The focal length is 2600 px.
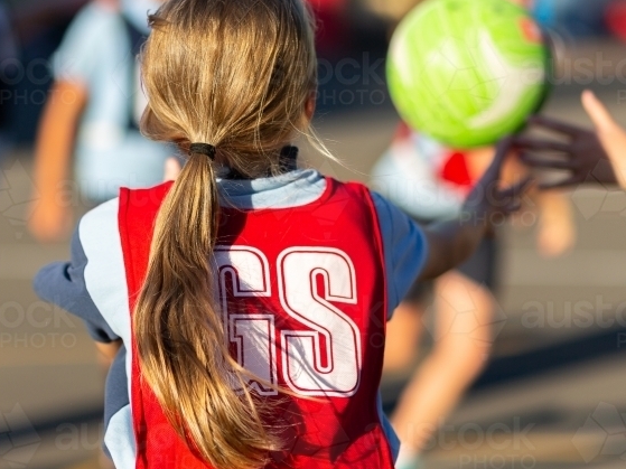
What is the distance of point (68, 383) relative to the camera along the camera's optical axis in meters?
13.5

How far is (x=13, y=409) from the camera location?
12.6 metres

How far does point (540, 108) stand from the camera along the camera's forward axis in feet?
23.9

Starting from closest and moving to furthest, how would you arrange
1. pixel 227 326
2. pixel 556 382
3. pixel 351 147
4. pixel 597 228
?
1. pixel 227 326
2. pixel 556 382
3. pixel 597 228
4. pixel 351 147

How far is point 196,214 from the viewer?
4438mm

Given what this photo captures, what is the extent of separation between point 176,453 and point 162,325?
0.87 ft

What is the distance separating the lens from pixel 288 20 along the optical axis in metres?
4.60

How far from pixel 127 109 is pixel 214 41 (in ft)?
19.8

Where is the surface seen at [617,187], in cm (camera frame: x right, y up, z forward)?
(70, 11, 602)

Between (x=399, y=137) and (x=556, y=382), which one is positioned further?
(x=556, y=382)

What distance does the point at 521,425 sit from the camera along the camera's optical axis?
12515 mm

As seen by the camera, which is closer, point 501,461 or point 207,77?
point 207,77

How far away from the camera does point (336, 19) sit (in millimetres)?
47841

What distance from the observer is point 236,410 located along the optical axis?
14.4ft

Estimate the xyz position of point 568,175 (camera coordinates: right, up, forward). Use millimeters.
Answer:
(611, 142, 6245)

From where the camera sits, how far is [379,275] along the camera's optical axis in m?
4.71

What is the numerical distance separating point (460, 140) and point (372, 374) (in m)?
2.67

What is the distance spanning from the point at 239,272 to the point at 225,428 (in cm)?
33

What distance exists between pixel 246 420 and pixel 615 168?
173 centimetres

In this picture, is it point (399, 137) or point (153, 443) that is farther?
point (399, 137)

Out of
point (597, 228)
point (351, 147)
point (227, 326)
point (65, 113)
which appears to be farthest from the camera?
point (351, 147)

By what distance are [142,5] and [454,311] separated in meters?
1.79

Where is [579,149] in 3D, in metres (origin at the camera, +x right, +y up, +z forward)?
(0.61, 0.20, 6.02)
